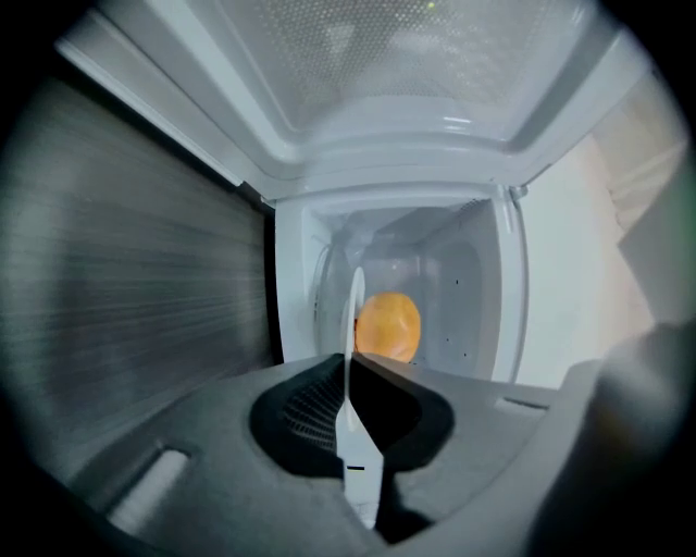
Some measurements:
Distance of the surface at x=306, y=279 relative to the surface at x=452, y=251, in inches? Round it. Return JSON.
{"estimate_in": 9}
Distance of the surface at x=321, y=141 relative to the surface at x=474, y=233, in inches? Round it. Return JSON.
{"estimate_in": 7}
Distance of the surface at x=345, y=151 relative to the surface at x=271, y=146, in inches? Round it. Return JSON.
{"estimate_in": 2}
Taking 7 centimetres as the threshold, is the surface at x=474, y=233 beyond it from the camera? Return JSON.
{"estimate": true}
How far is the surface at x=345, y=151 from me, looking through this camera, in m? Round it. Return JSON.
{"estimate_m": 0.09}
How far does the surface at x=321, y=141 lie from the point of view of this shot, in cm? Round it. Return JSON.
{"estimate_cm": 9}
